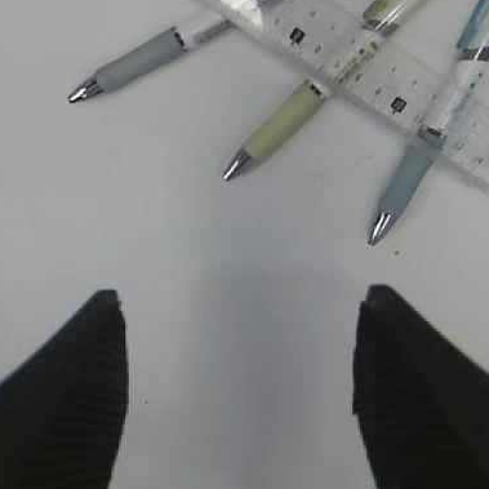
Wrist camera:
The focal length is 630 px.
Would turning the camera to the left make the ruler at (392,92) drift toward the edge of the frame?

Yes.

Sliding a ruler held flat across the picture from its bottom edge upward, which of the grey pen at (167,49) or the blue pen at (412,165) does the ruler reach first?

The blue pen.

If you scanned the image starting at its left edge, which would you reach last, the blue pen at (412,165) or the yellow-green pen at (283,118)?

The blue pen.

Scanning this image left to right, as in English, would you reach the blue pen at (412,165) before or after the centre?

After.

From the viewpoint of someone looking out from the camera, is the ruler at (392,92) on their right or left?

Right.

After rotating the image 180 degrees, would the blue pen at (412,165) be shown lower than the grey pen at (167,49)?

No.

